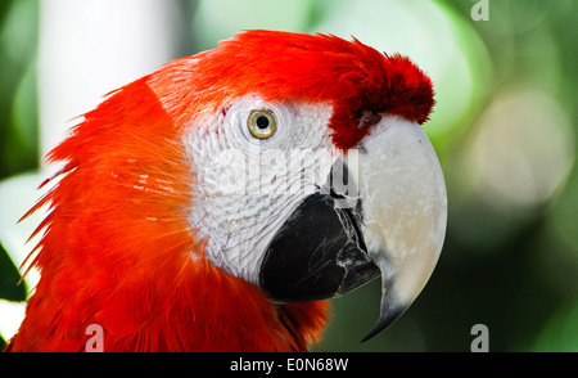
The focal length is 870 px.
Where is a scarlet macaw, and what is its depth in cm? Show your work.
Position in the image: (238, 201)
Opposite edges: (7, 347), (430, 108)
Size in pixels = √((430 − 7)² + (347 − 108)²) = 486 px
Physical size ≈ 16.5 cm
Distance = focal length × physical size ÷ size in pixels = 870 × 16.5 ÷ 486 = 29.5 cm
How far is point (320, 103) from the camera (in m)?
0.297
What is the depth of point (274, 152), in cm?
29.9
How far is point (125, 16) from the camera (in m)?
0.372
